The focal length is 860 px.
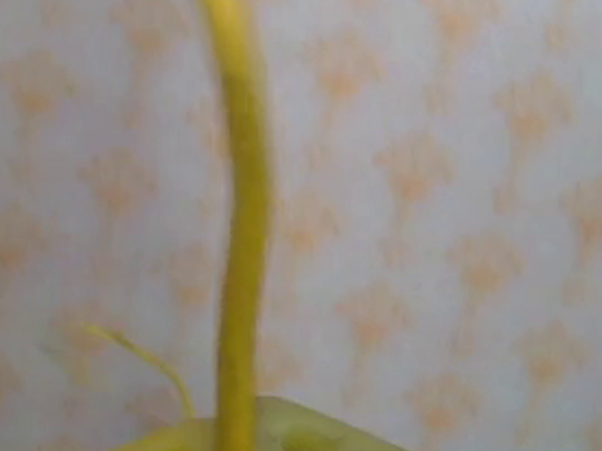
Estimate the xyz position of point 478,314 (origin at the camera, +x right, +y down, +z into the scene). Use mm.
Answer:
(136, 67, 686)

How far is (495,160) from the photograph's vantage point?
2.120ft

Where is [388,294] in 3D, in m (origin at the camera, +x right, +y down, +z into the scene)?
(0.066, 0.051, 0.678)

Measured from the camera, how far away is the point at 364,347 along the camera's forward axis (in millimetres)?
691

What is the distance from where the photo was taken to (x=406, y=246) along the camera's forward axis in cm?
66.5

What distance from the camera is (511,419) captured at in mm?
716

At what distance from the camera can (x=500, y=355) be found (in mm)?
698

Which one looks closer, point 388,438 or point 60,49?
point 60,49

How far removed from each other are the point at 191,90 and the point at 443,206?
8.14 inches

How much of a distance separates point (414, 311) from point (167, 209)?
20.6 centimetres

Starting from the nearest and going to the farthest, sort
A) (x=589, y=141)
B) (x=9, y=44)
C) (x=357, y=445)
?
1. (x=357, y=445)
2. (x=9, y=44)
3. (x=589, y=141)

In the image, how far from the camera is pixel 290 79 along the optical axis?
2.032 feet

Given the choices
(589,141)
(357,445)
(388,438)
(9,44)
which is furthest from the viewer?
(388,438)

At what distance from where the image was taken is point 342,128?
633 millimetres

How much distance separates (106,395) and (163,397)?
4.6cm

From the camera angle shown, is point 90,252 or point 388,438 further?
point 388,438

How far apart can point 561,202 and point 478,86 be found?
110 millimetres

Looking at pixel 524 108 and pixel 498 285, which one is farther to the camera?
pixel 498 285

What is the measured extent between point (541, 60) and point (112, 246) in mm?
346

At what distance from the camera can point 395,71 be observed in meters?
0.62

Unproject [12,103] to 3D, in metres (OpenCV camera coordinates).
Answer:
(-0.213, -0.089, 0.615)

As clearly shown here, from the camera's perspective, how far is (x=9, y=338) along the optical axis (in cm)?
67.6

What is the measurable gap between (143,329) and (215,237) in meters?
0.10
